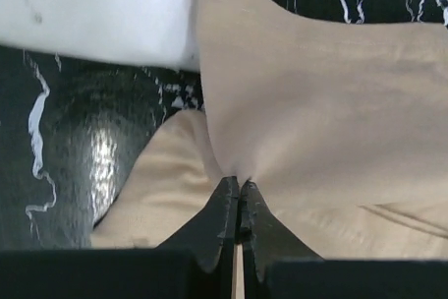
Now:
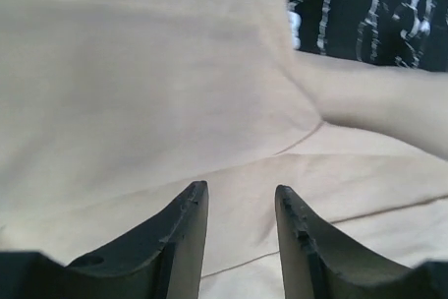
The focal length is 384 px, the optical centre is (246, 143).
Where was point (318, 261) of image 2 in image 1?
on the gripper
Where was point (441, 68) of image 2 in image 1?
out of view
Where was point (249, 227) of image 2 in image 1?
out of view
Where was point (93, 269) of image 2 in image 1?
on the gripper
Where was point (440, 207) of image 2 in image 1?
out of view
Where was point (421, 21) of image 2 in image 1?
out of view
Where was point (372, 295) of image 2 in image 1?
on the gripper
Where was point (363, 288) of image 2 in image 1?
on the gripper
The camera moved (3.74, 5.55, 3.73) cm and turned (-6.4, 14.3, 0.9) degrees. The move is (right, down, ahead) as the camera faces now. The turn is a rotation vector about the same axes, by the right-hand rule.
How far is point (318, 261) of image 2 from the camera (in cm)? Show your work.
Match in image 1: it moves with the camera, so can't triangulate
Depth by eye: about 7.8 cm
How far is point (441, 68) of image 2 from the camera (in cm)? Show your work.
Match in image 1: out of view, so can't triangulate
Depth by eye: about 33.1 cm
